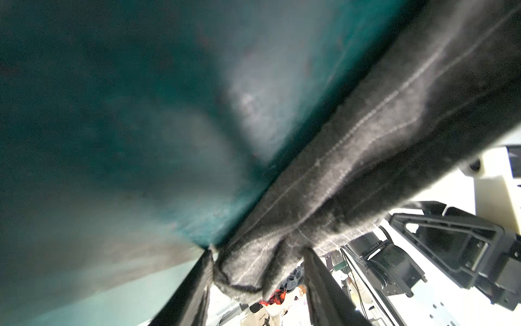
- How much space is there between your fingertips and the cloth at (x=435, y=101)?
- 9.3 cm
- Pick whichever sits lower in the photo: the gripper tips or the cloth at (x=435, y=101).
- the gripper tips
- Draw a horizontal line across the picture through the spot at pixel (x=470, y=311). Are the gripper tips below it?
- no
